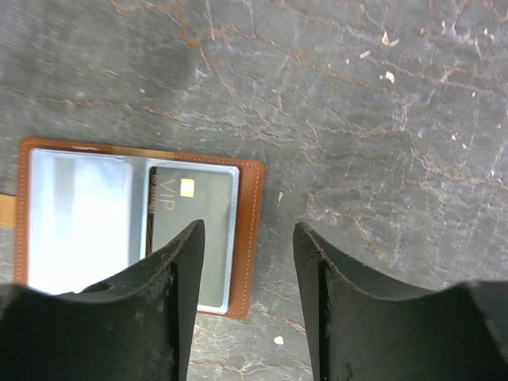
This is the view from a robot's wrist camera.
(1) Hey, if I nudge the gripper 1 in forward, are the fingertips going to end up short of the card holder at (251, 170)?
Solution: Yes
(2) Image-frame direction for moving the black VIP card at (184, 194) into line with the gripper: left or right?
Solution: Right
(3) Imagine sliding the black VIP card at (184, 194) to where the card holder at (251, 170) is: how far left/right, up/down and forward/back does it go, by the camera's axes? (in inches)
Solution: 1.7 in to the right, 0.7 in up and 0.4 in forward
